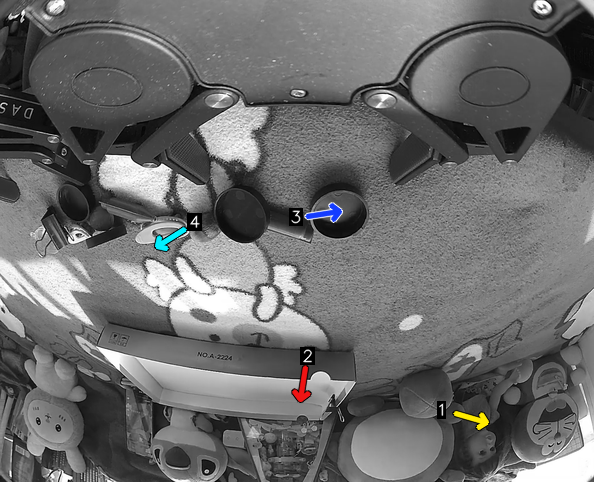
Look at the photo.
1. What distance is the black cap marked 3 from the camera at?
Approximately 6.3 inches
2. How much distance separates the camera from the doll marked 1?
Approximately 13.7 inches
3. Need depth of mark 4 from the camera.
Approximately 7.4 inches
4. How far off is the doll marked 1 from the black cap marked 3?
Approximately 19.9 inches
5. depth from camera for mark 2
Approximately 16.1 inches
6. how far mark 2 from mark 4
Approximately 13.8 inches
